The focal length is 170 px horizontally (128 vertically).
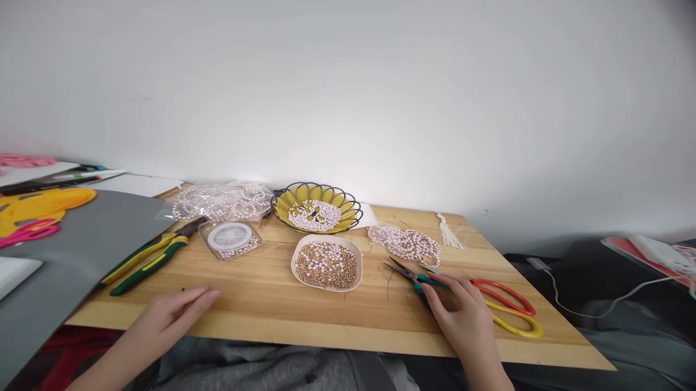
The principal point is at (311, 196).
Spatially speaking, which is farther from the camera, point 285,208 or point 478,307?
point 285,208

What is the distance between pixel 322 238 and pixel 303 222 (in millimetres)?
62

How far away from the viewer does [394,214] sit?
50.3 cm

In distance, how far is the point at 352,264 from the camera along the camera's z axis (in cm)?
33.7

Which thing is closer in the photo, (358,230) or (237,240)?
(237,240)

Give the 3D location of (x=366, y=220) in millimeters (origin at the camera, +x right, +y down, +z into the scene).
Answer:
(147, 85, 453)

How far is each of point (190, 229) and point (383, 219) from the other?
476mm

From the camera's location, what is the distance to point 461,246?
42.6 cm

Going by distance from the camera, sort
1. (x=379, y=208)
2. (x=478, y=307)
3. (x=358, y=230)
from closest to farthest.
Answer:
(x=478, y=307) → (x=358, y=230) → (x=379, y=208)

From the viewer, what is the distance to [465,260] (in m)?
0.389

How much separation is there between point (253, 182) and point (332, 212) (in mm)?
250

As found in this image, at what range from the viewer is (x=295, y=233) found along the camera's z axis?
1.337 feet

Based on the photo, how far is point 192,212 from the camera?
15.99 inches

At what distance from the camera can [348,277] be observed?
0.315m

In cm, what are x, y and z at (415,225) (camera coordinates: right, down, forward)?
(29.2, 10.8, 47.5)

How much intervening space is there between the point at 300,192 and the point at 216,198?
0.211m

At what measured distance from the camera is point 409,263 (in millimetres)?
359

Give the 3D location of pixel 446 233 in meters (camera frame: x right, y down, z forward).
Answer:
(0.367, 0.133, 0.459)

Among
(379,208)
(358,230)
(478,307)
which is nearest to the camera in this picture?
(478,307)

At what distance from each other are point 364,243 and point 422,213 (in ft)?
0.885

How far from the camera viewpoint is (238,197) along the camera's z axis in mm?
424

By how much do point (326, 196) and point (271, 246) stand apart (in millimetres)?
227
